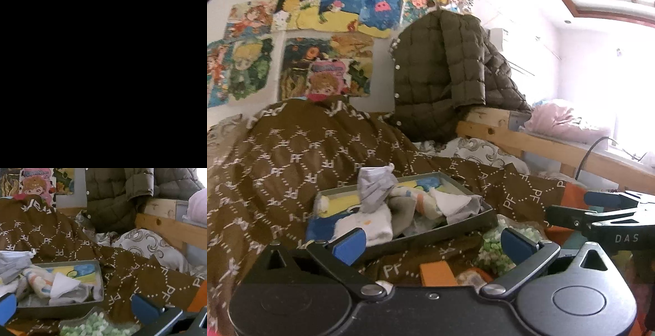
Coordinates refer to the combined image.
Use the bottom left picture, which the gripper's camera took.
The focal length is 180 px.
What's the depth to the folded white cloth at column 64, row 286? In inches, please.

14.6

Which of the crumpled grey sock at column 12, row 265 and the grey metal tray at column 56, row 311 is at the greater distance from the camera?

crumpled grey sock

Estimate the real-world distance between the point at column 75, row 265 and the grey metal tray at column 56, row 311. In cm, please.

27.2

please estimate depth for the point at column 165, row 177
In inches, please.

34.6

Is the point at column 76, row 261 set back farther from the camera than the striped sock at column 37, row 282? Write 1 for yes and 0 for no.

1

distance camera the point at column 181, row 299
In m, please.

0.314

